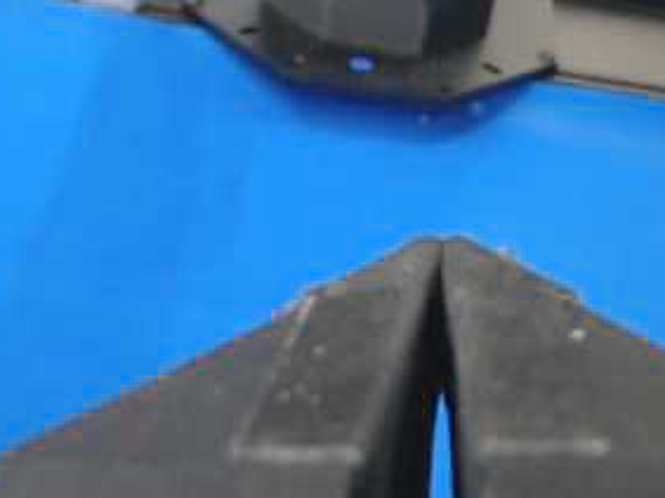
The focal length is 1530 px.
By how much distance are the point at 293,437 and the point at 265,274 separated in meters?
0.548

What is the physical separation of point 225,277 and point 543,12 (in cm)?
27.5

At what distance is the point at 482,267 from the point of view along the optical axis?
5.57 inches

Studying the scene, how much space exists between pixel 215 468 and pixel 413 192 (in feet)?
2.013

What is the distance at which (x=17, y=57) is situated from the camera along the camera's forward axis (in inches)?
29.25

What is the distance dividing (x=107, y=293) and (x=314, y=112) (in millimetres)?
169

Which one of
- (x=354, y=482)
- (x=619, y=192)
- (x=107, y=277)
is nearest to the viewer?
(x=354, y=482)

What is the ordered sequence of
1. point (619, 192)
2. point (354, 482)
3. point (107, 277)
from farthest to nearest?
point (619, 192) → point (107, 277) → point (354, 482)

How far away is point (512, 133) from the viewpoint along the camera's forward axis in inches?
29.37

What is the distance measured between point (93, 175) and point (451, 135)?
0.572 feet

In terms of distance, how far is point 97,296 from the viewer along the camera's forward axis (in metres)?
0.617

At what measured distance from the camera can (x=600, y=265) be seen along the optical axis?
2.208 feet

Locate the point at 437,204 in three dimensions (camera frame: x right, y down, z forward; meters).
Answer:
(0.048, -0.020, 0.696)

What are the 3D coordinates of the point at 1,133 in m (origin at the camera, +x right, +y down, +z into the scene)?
(-0.147, -0.052, 0.694)

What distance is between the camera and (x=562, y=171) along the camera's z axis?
2.382 ft

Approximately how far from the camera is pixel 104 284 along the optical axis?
62.3 centimetres

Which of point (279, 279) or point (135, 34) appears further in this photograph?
point (135, 34)

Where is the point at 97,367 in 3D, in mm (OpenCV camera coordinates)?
(-88, 44, 585)

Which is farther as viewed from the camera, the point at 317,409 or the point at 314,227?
the point at 314,227

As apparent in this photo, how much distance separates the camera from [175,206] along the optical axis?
0.670 meters

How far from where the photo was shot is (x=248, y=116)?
2.400 feet

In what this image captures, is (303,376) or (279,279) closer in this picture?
(303,376)

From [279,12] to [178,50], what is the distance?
0.183ft
